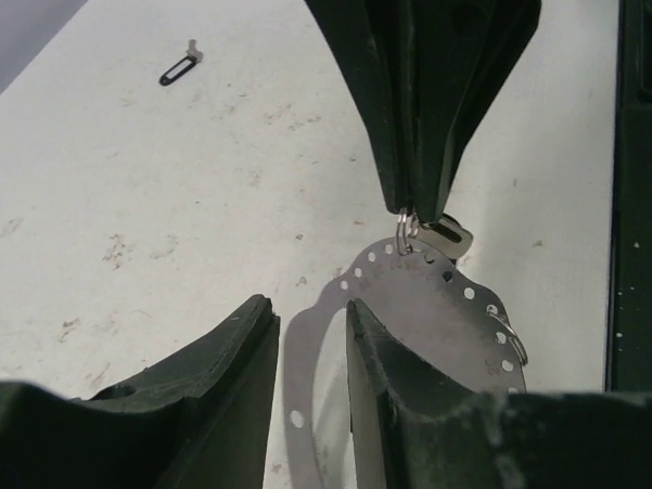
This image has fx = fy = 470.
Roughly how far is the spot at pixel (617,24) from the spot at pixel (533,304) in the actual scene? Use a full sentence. From the spot at pixel (617,24) to the spot at pixel (533,304) it is 26.2 cm.
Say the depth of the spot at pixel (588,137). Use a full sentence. From the viewpoint of this photo, the spot at pixel (588,137) is 31.6 cm away.
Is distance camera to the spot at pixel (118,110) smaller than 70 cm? yes
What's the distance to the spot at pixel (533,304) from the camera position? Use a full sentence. The estimated depth of the spot at pixel (533,304) from the camera is 26.3 cm.
